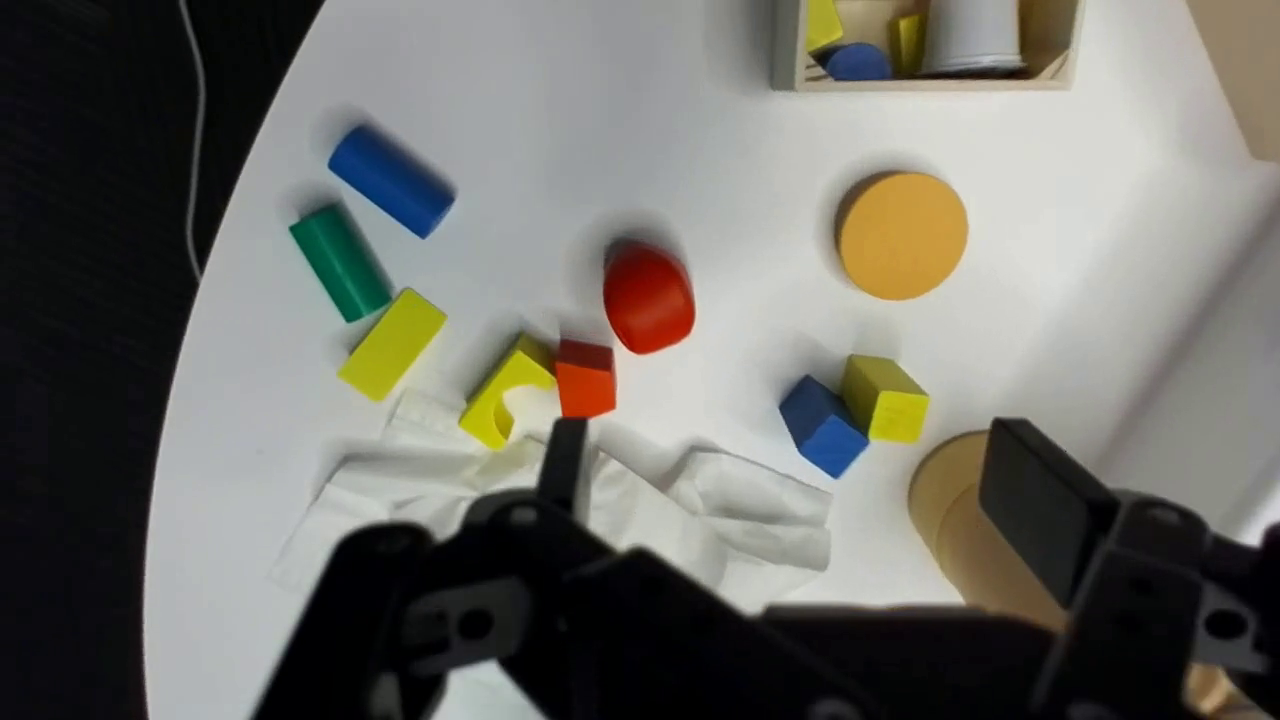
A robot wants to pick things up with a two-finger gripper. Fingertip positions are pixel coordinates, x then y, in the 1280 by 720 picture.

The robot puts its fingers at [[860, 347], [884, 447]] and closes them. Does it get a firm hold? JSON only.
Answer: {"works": true}

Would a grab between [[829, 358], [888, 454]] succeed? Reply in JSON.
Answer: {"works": true}

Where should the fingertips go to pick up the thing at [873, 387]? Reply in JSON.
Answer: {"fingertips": [[791, 452], [914, 366]]}

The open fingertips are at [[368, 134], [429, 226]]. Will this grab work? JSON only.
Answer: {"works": false, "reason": "too_narrow"}

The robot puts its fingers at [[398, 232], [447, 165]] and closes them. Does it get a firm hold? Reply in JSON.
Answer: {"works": true}

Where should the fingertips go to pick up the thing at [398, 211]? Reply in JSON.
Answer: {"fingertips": [[373, 216], [424, 144]]}

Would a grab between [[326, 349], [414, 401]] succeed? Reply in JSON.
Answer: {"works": true}

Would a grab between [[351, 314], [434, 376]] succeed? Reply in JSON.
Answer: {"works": false, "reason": "blocked"}

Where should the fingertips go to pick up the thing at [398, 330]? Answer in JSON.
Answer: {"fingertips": [[352, 334], [409, 385]]}

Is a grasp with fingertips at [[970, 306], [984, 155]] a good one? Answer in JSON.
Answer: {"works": false, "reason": "misses"}

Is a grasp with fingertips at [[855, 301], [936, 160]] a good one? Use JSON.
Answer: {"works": true}

